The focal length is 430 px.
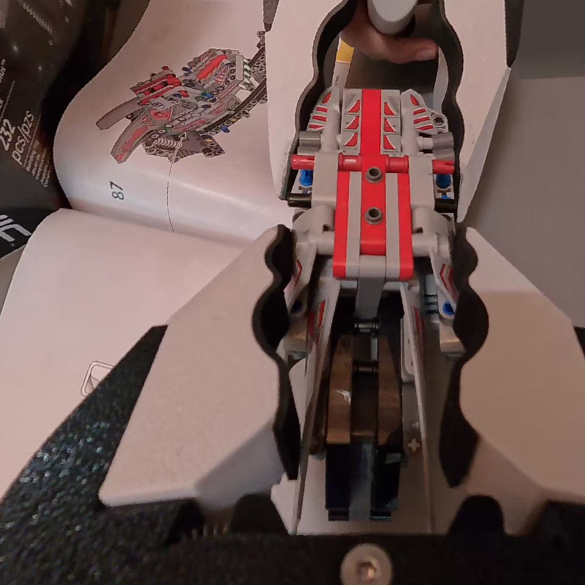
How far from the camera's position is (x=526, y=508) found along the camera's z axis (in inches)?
2.33

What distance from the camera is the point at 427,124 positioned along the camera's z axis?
161 millimetres

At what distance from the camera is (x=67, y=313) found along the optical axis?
23.6 cm

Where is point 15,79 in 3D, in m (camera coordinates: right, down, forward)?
(-0.115, -0.093, 0.209)

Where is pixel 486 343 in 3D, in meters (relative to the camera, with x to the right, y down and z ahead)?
(0.041, 0.010, 0.082)

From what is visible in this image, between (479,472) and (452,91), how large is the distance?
0.154 meters

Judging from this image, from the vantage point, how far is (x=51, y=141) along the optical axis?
0.781ft

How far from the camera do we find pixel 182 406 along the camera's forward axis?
80 millimetres

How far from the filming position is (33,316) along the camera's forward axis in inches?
9.43

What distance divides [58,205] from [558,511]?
25.8 centimetres

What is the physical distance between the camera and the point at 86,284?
0.239 meters

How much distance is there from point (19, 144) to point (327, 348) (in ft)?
0.567

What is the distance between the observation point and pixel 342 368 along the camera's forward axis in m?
0.134

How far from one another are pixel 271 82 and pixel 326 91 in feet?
0.074
